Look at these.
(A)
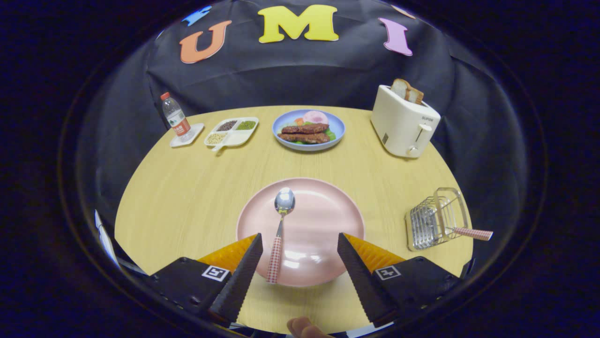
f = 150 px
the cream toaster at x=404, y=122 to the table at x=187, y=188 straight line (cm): 55.8
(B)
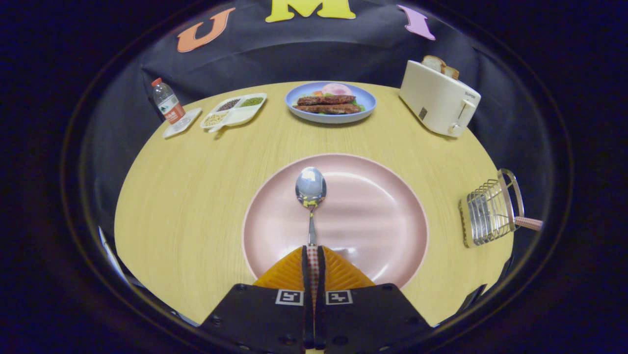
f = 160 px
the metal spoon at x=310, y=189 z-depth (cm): 18.2
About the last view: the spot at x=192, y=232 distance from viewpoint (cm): 16.4
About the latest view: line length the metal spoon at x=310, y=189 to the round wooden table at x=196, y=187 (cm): 20.1
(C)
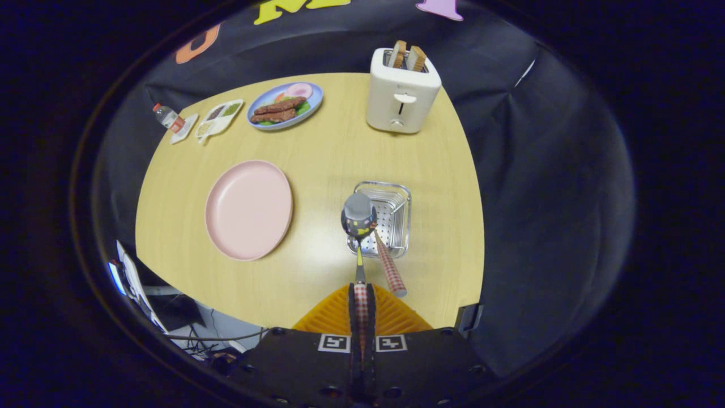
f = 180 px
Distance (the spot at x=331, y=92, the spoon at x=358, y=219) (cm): 45.5
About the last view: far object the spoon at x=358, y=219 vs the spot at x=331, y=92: spot at x=331, y=92
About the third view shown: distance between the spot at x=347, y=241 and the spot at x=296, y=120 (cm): 31.6
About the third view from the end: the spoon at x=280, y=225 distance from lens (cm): 23.2
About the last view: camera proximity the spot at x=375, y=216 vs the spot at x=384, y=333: spot at x=384, y=333
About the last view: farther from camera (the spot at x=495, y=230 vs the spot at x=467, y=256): spot at x=495, y=230
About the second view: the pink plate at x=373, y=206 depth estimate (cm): 18.4
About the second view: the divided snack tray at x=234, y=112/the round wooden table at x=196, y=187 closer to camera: round wooden table
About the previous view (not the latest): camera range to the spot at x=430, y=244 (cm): 15.4
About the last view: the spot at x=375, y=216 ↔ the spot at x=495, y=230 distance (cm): 73.6
